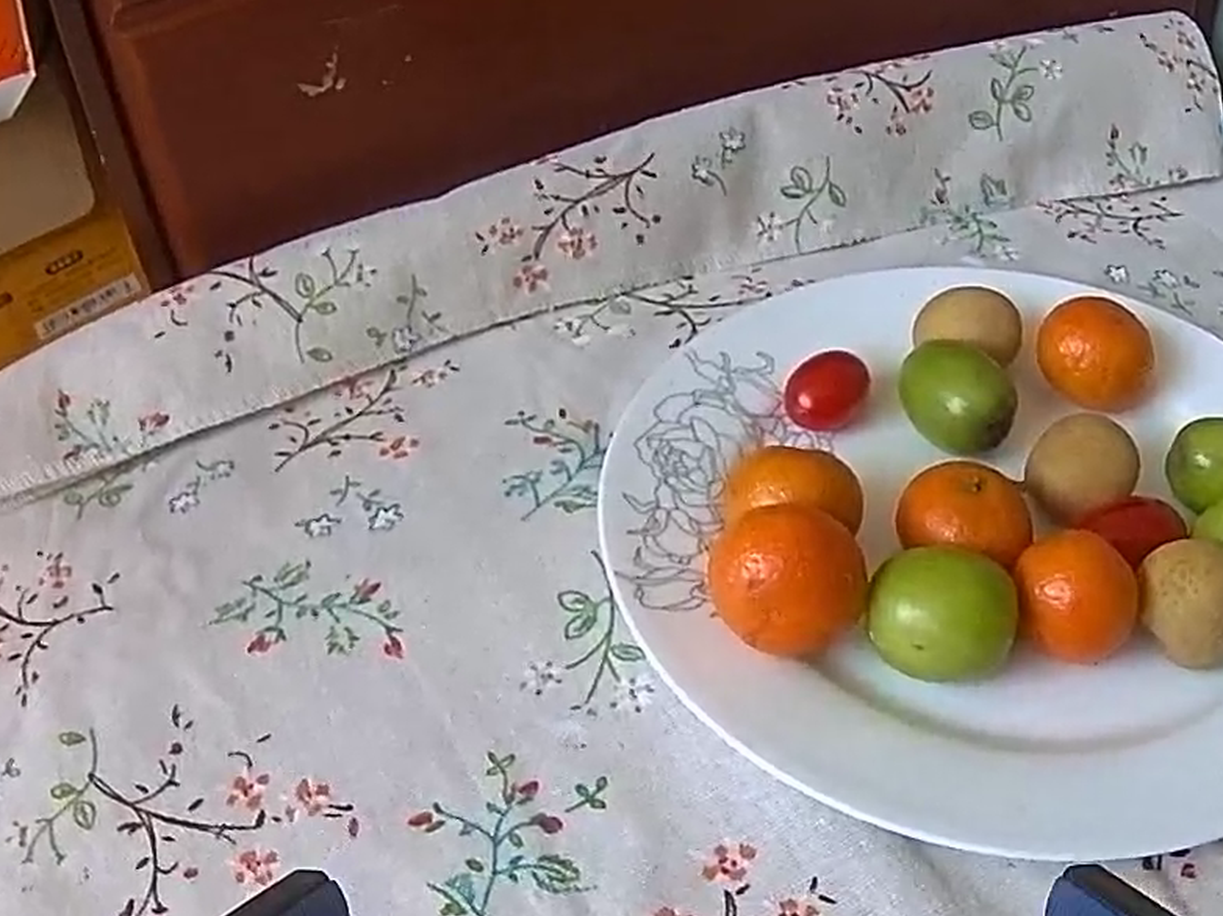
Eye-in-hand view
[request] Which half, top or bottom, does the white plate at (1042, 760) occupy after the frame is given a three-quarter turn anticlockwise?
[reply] Bottom
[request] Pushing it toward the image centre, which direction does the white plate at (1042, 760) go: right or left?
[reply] Left
